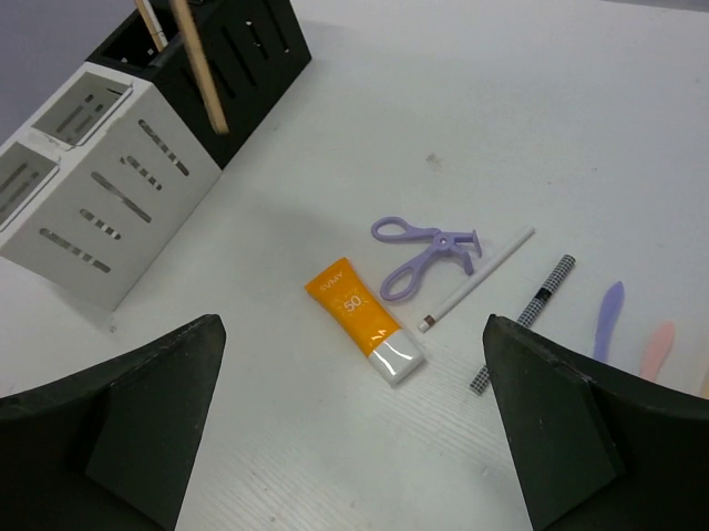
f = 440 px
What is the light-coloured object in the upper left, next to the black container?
A white slotted organizer box
Which of the point at (667,84) and the white cap located at (397,356) is the camera farther from?
The point at (667,84) sits farther back.
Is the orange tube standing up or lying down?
The orange tube is lying down on the table.
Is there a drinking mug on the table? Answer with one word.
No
